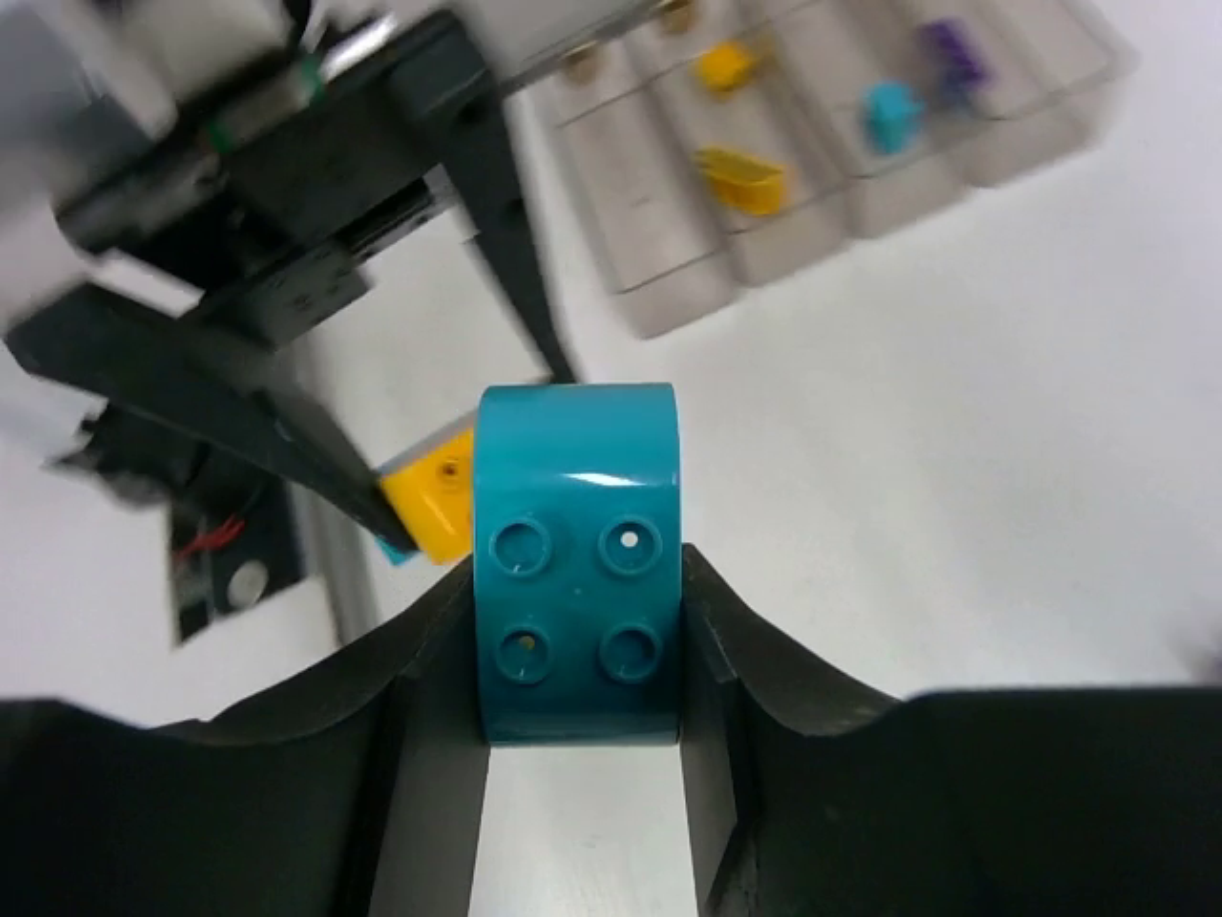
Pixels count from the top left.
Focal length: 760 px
Input: If the yellow brick @ 426,491 were moved to exactly where the round-ended teal brick @ 579,539 is, would it look bigger in the photo?
Output: yes
Input: Imagine walking toward the camera from a point far beyond both objects along its line of sight. Which would you reach first, the round-ended teal brick @ 579,539 or the yellow brick @ 426,491?
Output: the yellow brick
